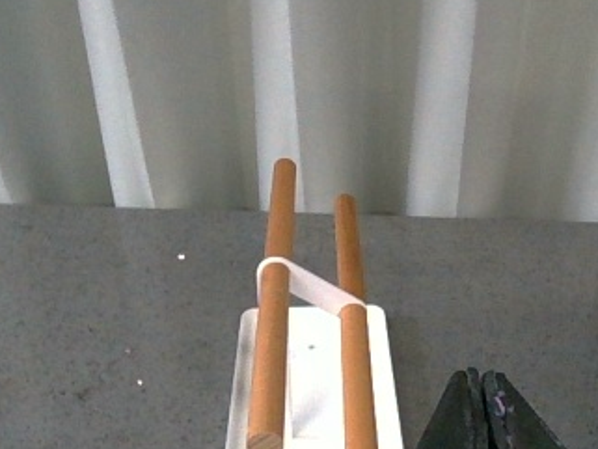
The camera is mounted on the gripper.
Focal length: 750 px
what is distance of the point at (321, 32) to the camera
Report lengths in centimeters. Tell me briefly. 62.7 centimeters, roughly.
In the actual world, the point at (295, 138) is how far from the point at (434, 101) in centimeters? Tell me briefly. My estimate is 12.9 centimeters.
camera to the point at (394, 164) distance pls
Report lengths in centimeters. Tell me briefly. Somewhere near 72.2 centimeters.
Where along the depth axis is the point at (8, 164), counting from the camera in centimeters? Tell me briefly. 73.2 centimeters.
